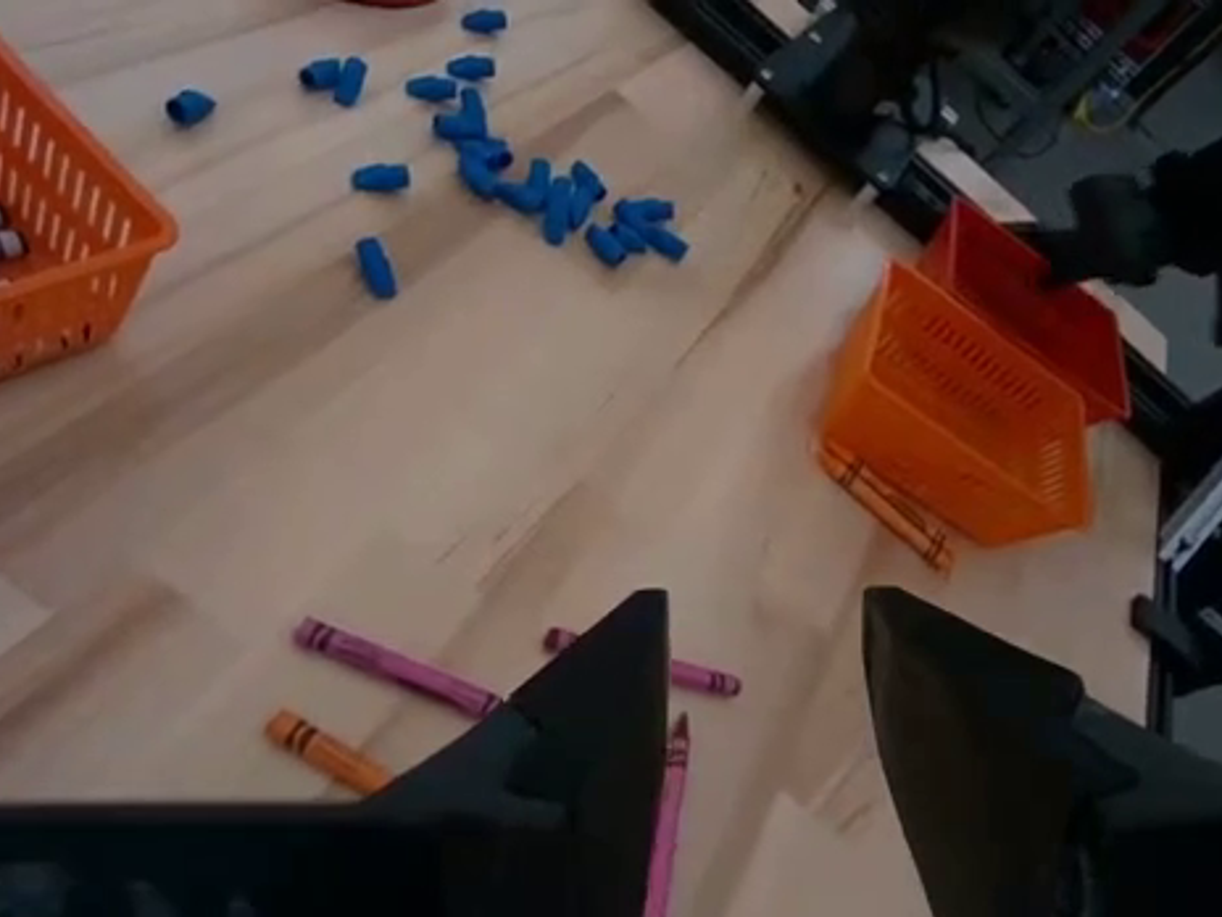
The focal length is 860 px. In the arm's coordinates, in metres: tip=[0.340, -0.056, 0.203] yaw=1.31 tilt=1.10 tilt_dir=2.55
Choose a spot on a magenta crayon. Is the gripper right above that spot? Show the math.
Magenta crayon: pixel (319, 636)
Going straight down, the gripper lands at: (359, 910)
Offset right in the picture: about -0.033 m
Offset up in the picture: about 0.077 m
Picture right, in the arm's axes = (cos(yaw), sin(yaw)) = (cos(1.31), sin(1.31)) = (0.258, 0.966)
Picture up, in the arm's axes = (-sin(yaw), cos(yaw)) = (-0.966, 0.258)
Move = offset right * picture right + offset up * picture up = -0.033 * (0.258, 0.966) + 0.077 * (-0.966, 0.258) = (-0.083, -0.012) m
Target = tip + move = (0.340, -0.056) + (-0.083, -0.012) = (0.257, -0.068) m
Length of the move = sqrt((-0.083)^2 + (-0.012)^2) = 0.084 m
Lined up (within 0.02 m)? 0.084 >= 0.02, so no
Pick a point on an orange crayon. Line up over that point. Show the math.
Orange crayon: pixel (338, 762)
Going straight down, the gripper lands at: (359, 910)
Offset right in the picture: about -0.018 m
Offset up in the picture: about 0.039 m
Picture right, in the arm's axes = (cos(yaw), sin(yaw)) = (cos(1.31), sin(1.31)) = (0.258, 0.966)
Picture up, in the arm's axes = (-sin(yaw), cos(yaw)) = (-0.966, 0.258)
Move = offset right * picture right + offset up * picture up = -0.018 * (0.258, 0.966) + 0.039 * (-0.966, 0.258) = (-0.042, -0.007) m
Target = tip + move = (0.340, -0.056) + (-0.042, -0.007) = (0.298, -0.063) m
Length of the move = sqrt((-0.042)^2 + (-0.007)^2) = 0.043 m
Lined up before moving (within 0.02 m)? 0.043 >= 0.02, so no
